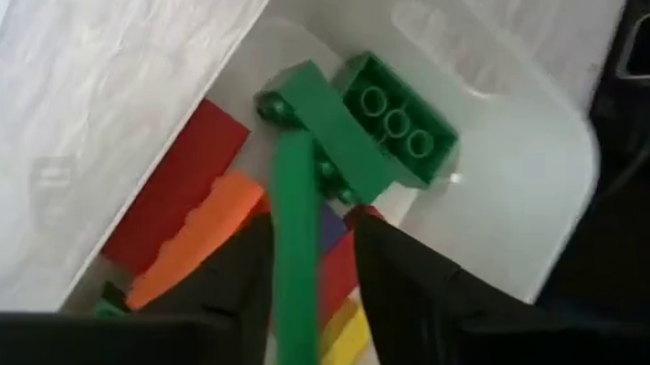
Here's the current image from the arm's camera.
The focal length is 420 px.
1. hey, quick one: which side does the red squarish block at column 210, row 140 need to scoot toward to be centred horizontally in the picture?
right
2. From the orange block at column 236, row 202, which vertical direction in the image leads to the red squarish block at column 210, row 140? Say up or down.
up
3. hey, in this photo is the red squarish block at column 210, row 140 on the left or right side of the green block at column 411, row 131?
left
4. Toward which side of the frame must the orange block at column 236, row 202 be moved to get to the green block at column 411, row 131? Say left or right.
right
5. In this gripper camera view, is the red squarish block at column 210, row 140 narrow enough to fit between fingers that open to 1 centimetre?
no
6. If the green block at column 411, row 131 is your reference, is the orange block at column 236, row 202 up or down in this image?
down
